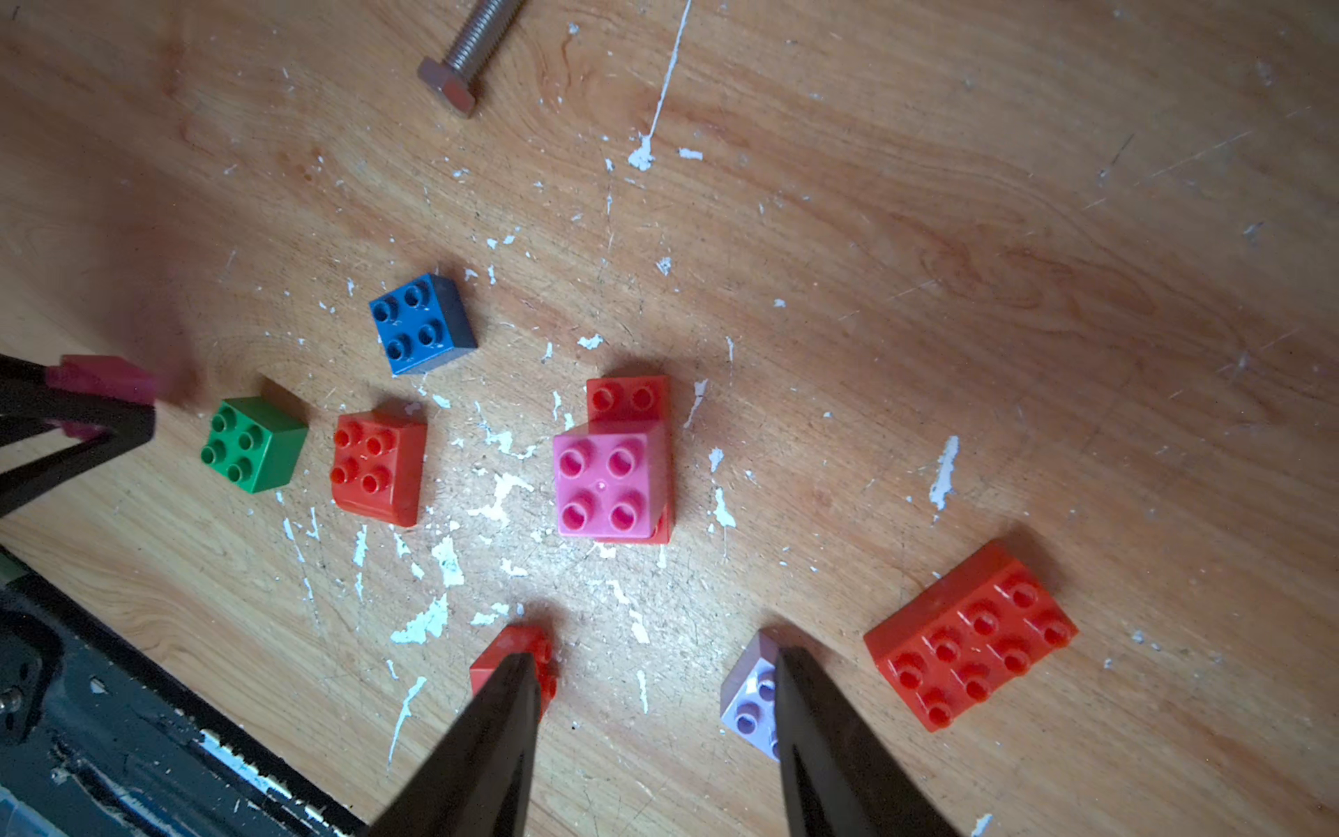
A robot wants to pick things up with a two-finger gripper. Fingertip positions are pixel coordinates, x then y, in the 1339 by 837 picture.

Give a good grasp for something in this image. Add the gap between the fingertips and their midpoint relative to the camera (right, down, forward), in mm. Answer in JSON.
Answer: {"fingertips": [[211, 403], [324, 477]], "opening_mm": 72, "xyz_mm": [-195, 15, 234]}

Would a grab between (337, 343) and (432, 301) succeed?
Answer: No

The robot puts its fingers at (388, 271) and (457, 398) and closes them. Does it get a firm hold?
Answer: Yes

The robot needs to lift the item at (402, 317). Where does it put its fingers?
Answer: [[364, 295], [506, 362]]

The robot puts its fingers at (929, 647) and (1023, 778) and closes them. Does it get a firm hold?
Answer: No

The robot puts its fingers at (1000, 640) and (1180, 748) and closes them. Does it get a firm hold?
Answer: No

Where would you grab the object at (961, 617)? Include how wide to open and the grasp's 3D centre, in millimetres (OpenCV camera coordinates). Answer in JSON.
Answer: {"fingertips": [[886, 566], [1061, 659]], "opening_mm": 71, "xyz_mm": [125, 75, 184]}

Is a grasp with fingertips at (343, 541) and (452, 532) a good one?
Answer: No

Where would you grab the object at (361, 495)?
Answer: [[317, 440], [460, 492]]

